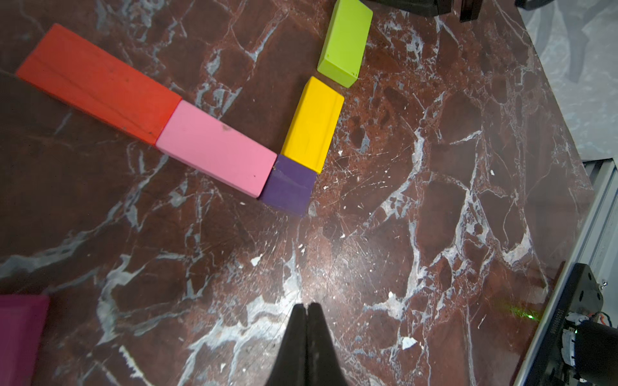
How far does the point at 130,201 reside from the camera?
12.1 cm

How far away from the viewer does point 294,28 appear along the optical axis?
167mm

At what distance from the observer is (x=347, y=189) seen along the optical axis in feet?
0.571

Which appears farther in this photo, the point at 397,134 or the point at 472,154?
the point at 472,154

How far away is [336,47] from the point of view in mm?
162

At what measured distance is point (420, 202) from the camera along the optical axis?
0.203 metres

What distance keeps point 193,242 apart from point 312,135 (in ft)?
0.325

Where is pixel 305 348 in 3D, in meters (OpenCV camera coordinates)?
(-0.001, 0.049, 0.072)

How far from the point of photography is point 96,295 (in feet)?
0.369

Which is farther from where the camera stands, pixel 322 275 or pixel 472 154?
pixel 472 154

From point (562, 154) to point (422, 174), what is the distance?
0.286 m

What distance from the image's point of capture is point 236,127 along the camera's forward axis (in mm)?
145

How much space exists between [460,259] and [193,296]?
0.240m

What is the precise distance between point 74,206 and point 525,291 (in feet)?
1.373

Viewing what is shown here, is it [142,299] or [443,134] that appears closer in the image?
[142,299]

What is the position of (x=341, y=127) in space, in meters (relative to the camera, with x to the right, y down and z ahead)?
(0.028, -0.049, 0.176)

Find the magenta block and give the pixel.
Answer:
(20, 338)

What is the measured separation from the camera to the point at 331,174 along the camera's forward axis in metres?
0.169
